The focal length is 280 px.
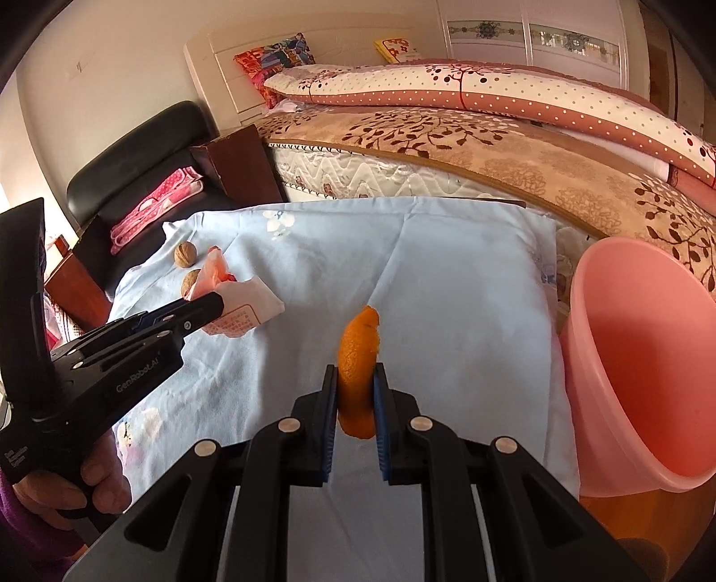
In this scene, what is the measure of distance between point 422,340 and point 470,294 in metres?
0.055

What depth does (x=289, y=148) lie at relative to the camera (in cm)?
72.3

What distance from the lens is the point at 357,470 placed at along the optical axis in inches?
5.35

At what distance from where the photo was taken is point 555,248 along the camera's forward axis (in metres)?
0.229

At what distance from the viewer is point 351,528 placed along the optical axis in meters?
0.112

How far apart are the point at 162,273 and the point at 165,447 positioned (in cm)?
24.7

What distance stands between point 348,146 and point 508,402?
1.884ft

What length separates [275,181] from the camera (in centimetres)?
94.4

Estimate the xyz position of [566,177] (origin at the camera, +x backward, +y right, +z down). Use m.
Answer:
(-0.279, 0.304, -0.183)

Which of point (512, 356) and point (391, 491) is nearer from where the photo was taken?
point (391, 491)

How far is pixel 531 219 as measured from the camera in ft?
0.783

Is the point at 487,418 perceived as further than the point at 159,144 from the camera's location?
No

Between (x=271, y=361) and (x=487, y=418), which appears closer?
(x=487, y=418)

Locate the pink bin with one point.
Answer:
(627, 358)

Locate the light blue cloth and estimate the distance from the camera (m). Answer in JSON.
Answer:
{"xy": [448, 278], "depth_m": 0.215}

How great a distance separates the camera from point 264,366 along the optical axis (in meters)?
0.188

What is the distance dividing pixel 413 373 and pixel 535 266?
0.457 feet

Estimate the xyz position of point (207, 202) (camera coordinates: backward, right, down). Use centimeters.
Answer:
(-82.4, -52.1, -36.0)

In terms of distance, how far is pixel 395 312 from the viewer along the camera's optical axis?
0.206m
